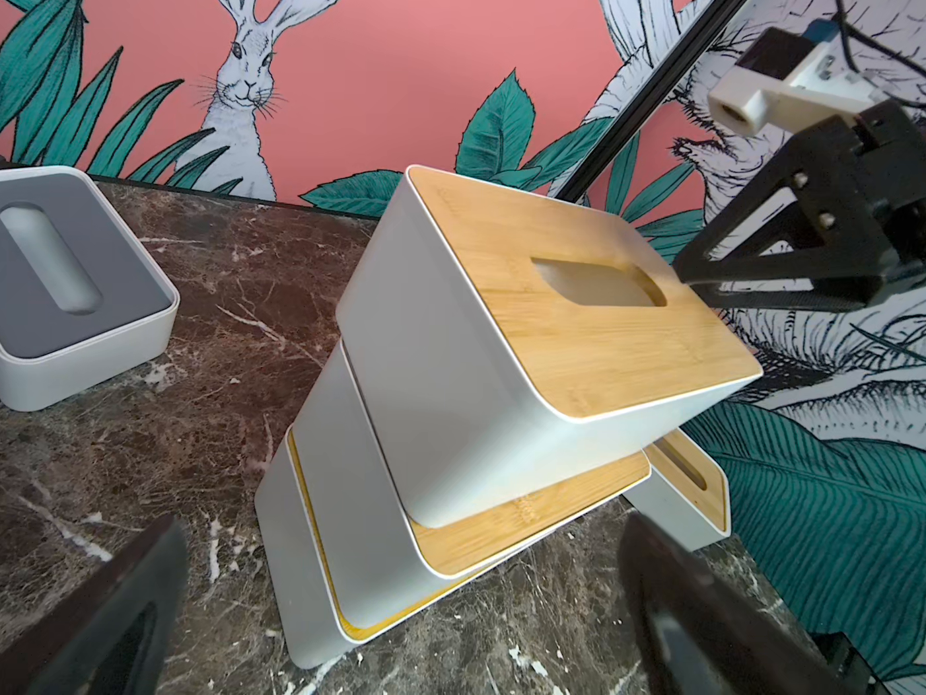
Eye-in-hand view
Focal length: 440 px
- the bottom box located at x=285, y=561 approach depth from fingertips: 12.6 centimetres
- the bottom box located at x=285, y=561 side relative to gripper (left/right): left
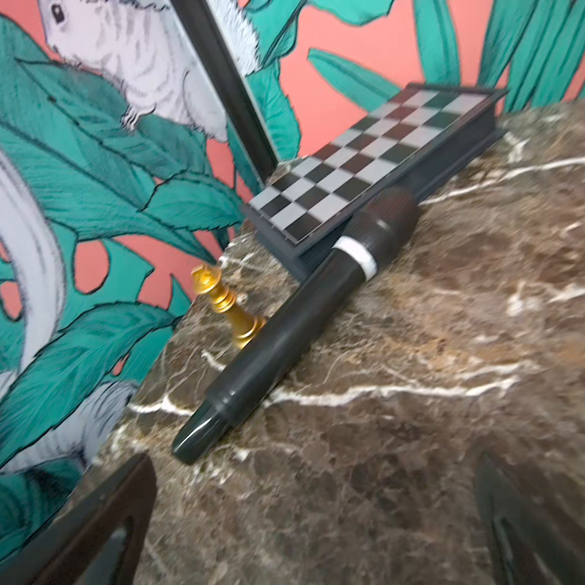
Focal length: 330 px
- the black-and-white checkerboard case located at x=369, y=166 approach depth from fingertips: 25.1 centimetres
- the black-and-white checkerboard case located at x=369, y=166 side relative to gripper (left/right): right
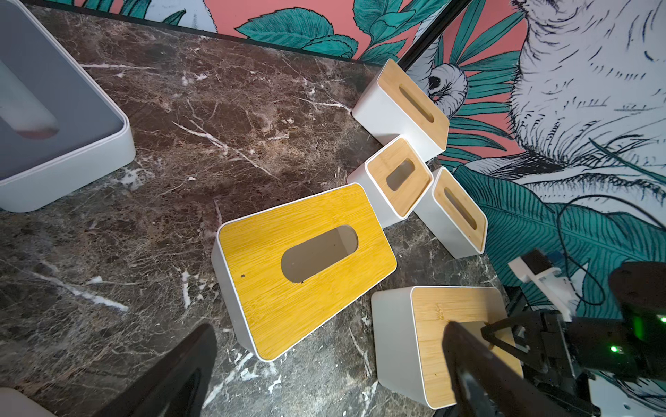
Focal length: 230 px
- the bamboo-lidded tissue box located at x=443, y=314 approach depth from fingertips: 16.7 centimetres
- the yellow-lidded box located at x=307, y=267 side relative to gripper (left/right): left
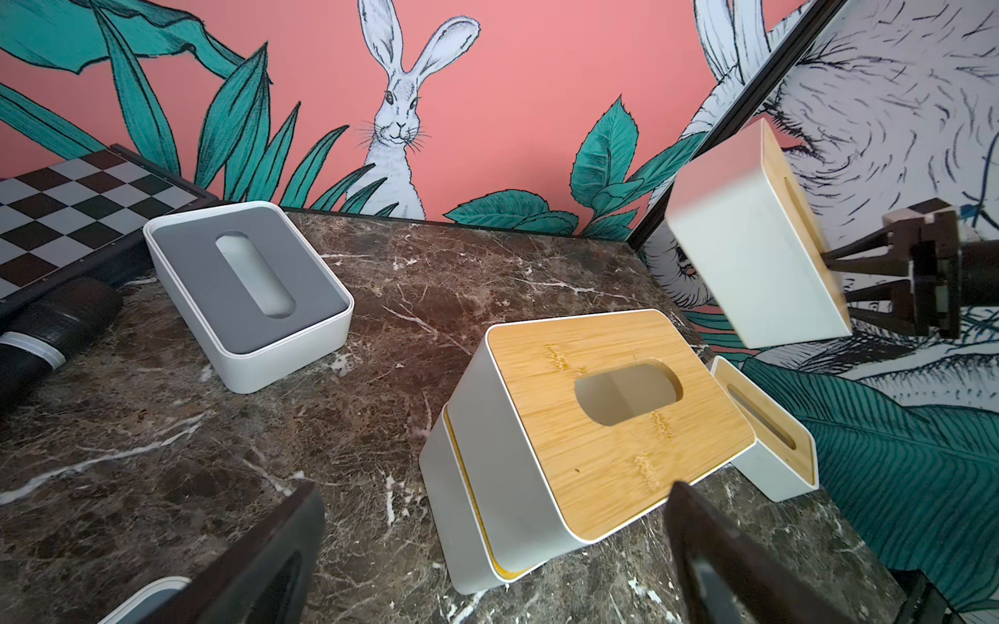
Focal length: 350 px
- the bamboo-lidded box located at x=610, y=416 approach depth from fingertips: 11.6 centimetres
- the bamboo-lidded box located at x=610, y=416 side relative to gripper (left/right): right
